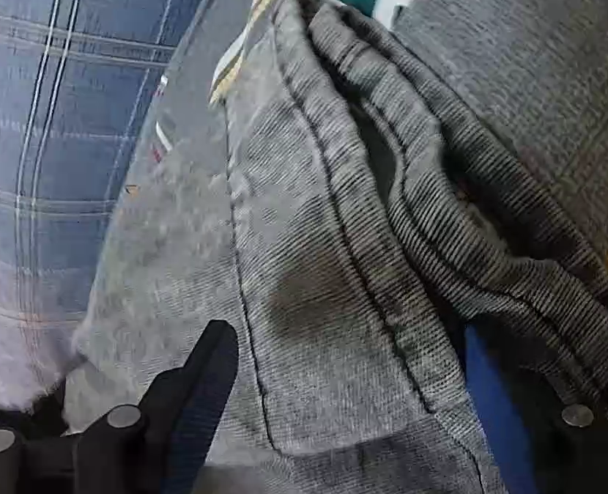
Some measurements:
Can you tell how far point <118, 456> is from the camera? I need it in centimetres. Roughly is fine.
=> Approximately 7 cm
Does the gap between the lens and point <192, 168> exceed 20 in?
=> No
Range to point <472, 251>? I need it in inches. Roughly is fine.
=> Approximately 4 in
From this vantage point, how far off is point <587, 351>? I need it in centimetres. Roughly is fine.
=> Approximately 8 cm
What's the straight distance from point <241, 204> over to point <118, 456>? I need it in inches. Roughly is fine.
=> Approximately 4 in
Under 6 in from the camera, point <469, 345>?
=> Yes
